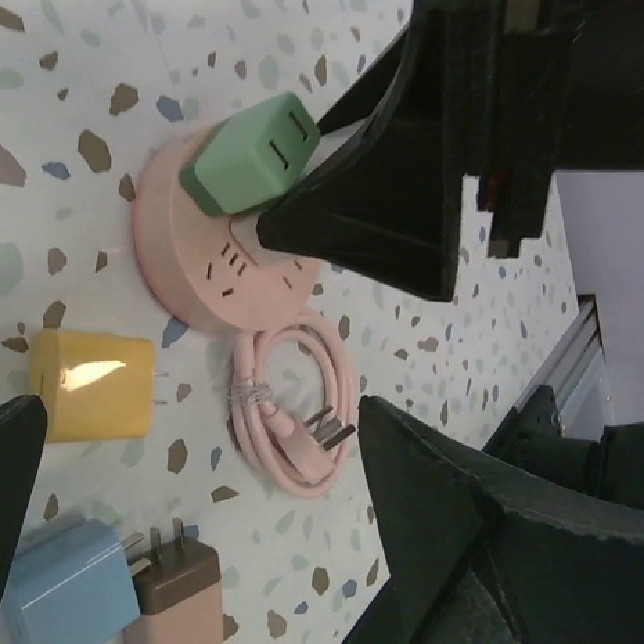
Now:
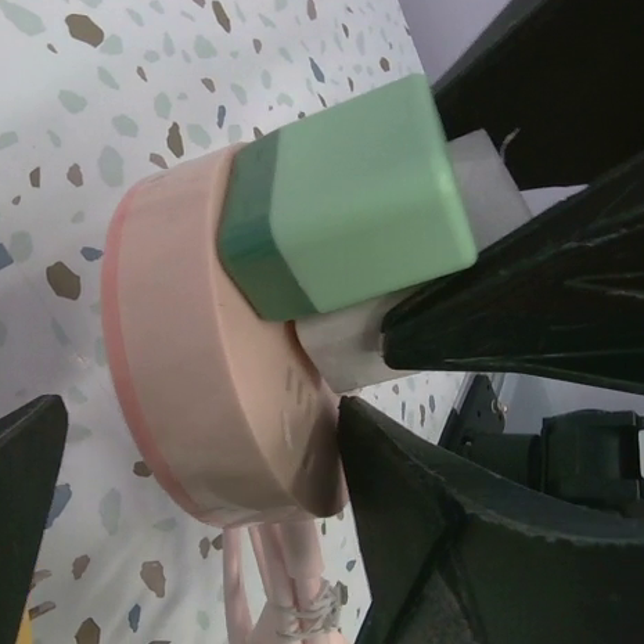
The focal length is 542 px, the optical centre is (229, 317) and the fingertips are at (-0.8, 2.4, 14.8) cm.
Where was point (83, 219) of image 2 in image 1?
[240, 106]
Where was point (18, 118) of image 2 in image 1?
[208, 7]
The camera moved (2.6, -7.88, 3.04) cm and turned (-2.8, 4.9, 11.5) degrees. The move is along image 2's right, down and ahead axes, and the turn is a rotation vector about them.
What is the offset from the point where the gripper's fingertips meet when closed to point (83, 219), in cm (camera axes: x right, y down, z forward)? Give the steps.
Match in image 1: (240, 106)
Lens distortion: small
Corrected for the turn = (240, 106) rotated by (2.8, -4.9, -11.5) degrees = (147, 81)
Parallax in y = 81 − 219 = -138 px
Pixels from centre = 81 − 317 = -236 px
Depth = (focal length × move down − pixels from centre × move ahead) ÷ parallax = (542 × (-7.88) − (-236) × 3.04) ÷ (-138) = (-4270.96 − (-717.44)) ÷ (-138) = -3553.52 ÷ (-138) = 25.8 cm
Right of the camera = (x − centre x) × depth ÷ focal length = (83 − 229) × 25.8 ÷ 542 = -6.9 cm
Down from the camera = (y − centre y) × depth ÷ focal length = (219 − 317) × 25.8 ÷ 542 = -4.7 cm
From the fingertips = (right, down, depth) − fingertips = (-6.9, -4.7, 25.8) − (-0.8, 2.4, 14.8) = (-6.1, -7.1, 11.0) cm
If I closed now, would that point be between the fingertips? no
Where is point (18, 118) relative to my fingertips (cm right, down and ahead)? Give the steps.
Match in image 1: (208, 7)
Lens distortion: small
Corrected for the turn = (208, 7) rotated by (2.8, -4.9, -11.5) degrees = (93, -17)
Parallax in y = -17 − 118 = -135 px
Pixels from centre = -17 − 317 = -334 px
Depth = (focal length × move down − pixels from centre × move ahead) ÷ parallax = (542 × (-7.88) − (-334) × 3.04) ÷ (-135) = (-4270.96 − (-1015.36)) ÷ (-135) = -3255.6 ÷ (-135) = 24.1 cm
Right of the camera = (x − centre x) × depth ÷ focal length = (18 − 229) × 24.1 ÷ 542 = -9.4 cm
Down from the camera = (y − centre y) × depth ÷ focal length = (118 − 317) × 24.1 ÷ 542 = -8.8 cm
From the fingertips = (right, down, depth) − fingertips = (-9.4, -8.8, 24.1) − (-0.8, 2.4, 14.8) = (-8.6, -11.2, 9.3) cm
If I closed now, would that point be between the fingertips? no
